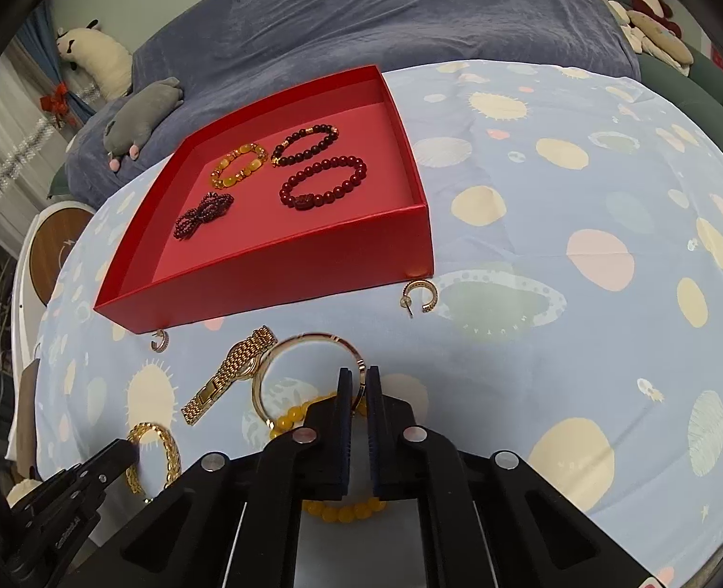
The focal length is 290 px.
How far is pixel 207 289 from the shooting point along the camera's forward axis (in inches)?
5.78

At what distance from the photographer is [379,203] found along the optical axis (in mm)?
188

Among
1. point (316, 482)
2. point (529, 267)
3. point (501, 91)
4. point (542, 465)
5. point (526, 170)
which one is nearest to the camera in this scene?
point (316, 482)

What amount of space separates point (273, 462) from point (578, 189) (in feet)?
0.752

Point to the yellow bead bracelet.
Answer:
(289, 420)

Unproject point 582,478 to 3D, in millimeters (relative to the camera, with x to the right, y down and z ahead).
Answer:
(96, 78, 81)

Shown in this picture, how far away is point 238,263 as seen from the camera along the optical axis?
0.130 meters

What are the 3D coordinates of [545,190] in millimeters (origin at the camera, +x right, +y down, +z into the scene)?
(123, -71, 161)

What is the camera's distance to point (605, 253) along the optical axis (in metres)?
0.128

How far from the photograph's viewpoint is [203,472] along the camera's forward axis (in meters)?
0.059

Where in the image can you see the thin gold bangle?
(282, 355)

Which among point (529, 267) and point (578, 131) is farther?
point (578, 131)

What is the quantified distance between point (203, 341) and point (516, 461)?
18.2cm

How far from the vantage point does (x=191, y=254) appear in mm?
223

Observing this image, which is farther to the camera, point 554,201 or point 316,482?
point 554,201

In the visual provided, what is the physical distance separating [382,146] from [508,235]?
132 mm

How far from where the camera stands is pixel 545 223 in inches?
5.86

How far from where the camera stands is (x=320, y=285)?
0.152 metres

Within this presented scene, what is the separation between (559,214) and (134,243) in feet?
1.090
